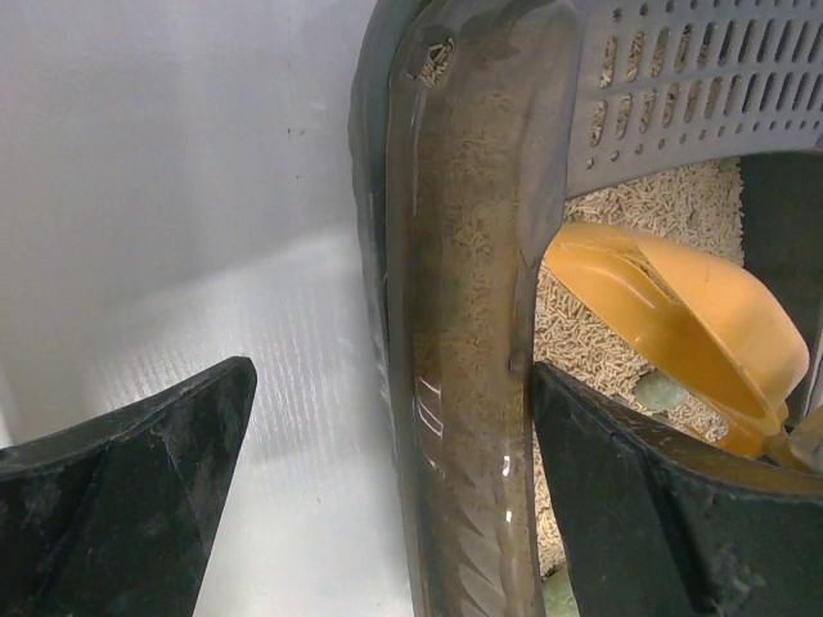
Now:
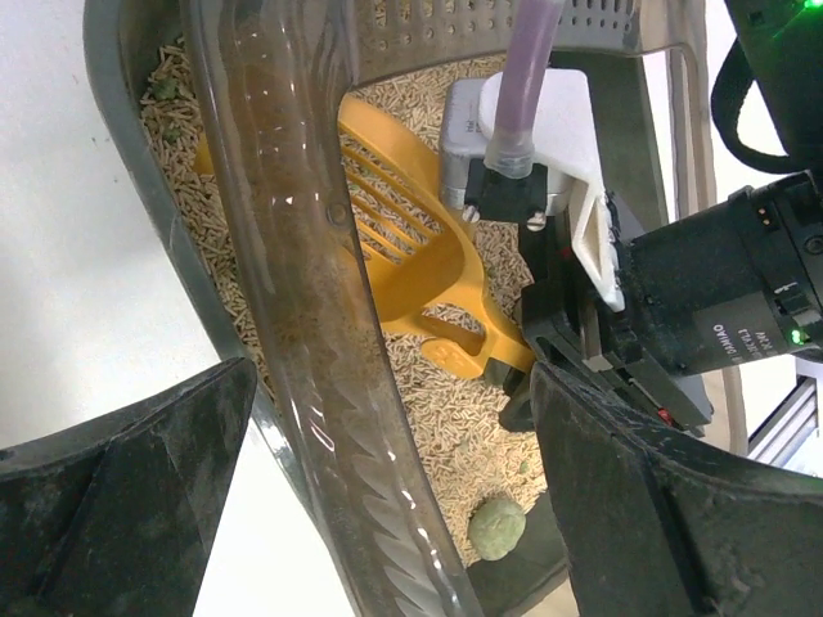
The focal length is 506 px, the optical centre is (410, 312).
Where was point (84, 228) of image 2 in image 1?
[255, 218]
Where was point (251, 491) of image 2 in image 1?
[339, 514]
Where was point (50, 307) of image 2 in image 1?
[203, 295]
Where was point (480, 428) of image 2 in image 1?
hidden
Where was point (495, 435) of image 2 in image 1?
hidden
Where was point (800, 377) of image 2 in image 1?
out of view
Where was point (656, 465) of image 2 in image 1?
on the gripper
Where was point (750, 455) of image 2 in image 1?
hidden
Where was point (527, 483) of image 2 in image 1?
hidden
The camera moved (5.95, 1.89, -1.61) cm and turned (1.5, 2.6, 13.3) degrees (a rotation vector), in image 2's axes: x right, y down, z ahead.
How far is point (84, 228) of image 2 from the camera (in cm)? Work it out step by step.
Same point in image 1: (255, 218)
Lens distortion: small
Corrected for the turn = (255, 218) rotated by (-1.5, -2.6, -13.3) degrees = (214, 271)
Parallax in x = 214 − 84 = 130 px
Pixels from centre = 214 − 410 = -196 px
Depth = (focal length × move right − pixels from centre × move ahead) / parallax = (506 × 5.95 − (-196) × (-1.61)) / 130 = (3010.7 − 315.56) / 130 = 2695.14 / 130 = 20.7 cm
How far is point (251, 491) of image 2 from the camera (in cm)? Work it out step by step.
Same point in image 1: (339, 514)
Lens distortion: small
Corrected for the turn = (339, 514) rotated by (-1.5, -2.6, -13.3) degrees = (366, 544)
Parallax in x = 366 − 251 = 115 px
Pixels from centre = 366 − 410 = -44 px
Depth = (focal length × move right − pixels from centre × move ahead) / parallax = (506 × 5.95 − (-44) × (-1.61)) / 115 = (3010.7 − 70.84) / 115 = 2939.86 / 115 = 25.6 cm
